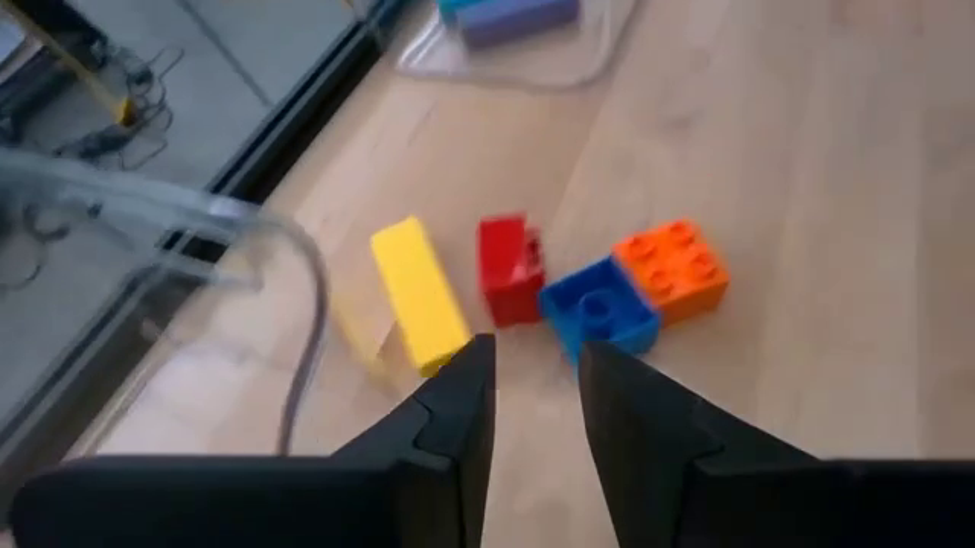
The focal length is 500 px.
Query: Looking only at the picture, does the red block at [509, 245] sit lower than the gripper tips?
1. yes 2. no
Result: 2
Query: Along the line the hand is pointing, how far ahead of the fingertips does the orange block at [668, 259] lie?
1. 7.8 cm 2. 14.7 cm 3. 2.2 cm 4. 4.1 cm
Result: 1
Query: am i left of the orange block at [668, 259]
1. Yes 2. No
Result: 1
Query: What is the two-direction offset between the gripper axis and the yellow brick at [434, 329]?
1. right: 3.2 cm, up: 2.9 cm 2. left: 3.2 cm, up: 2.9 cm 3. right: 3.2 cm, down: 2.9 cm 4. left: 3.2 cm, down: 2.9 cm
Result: 4
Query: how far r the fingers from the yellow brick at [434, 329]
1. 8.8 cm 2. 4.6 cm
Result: 1
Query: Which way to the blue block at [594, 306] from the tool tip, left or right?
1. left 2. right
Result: 2
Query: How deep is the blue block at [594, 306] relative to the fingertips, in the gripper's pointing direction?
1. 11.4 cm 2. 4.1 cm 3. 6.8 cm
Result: 3
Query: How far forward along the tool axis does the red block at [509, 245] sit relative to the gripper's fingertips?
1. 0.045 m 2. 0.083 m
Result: 2
